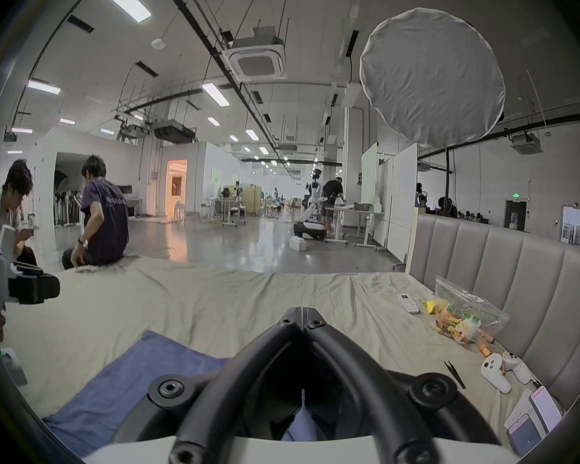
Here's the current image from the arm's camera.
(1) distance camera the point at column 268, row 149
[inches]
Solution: 286.0 inches.
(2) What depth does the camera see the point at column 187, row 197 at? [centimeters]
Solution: 645.7 centimeters.
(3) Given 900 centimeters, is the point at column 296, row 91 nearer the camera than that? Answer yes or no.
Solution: Yes.
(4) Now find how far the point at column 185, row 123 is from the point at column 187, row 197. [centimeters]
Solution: 285.5 centimeters.
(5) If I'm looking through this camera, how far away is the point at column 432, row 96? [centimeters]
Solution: 64.5 centimeters.
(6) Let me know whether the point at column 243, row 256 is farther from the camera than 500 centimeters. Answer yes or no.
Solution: No.
